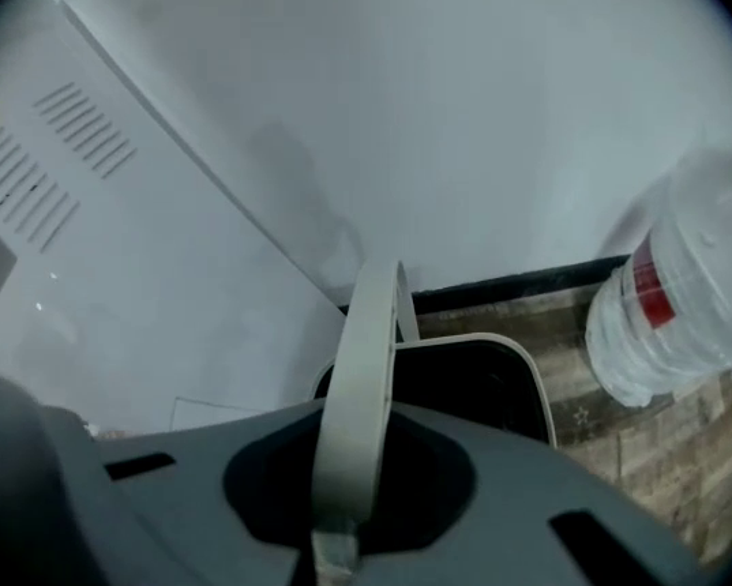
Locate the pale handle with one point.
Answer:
[355, 402]

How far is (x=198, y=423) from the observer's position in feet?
0.484

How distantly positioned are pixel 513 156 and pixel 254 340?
37.2 cm

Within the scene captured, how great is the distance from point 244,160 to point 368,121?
0.454ft

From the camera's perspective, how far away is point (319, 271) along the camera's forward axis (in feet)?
1.189

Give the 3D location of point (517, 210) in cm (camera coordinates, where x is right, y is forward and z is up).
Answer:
(20.4, 23.2, 11.3)

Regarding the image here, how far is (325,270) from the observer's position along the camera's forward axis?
36.1 centimetres

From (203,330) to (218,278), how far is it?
6.1 centimetres

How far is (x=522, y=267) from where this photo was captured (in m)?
0.333

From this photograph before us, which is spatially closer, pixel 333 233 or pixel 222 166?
pixel 222 166

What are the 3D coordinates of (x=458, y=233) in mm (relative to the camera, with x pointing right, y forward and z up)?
(134, 278, 87)

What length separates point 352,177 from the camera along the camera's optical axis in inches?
8.40

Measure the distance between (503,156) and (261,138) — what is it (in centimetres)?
25.4

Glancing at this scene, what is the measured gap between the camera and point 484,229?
266 millimetres

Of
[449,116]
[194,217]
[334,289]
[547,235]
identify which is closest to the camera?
[449,116]

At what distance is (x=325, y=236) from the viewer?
0.956 feet

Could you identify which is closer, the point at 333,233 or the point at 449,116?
the point at 449,116

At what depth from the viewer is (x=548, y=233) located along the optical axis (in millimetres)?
257
